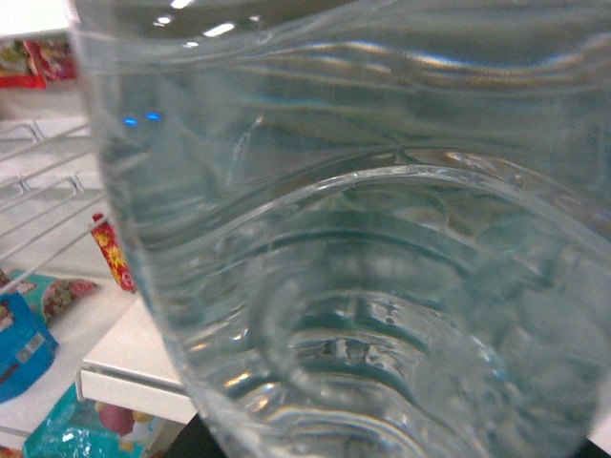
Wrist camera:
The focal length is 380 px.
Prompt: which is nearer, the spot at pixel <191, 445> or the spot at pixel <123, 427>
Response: the spot at pixel <191, 445>

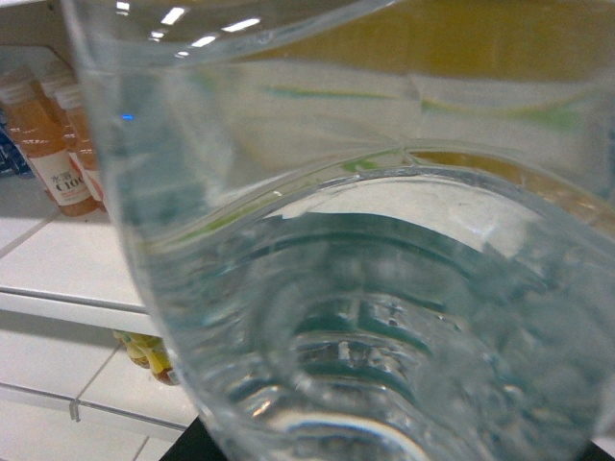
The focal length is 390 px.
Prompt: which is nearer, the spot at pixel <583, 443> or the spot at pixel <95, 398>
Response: the spot at pixel <583, 443>

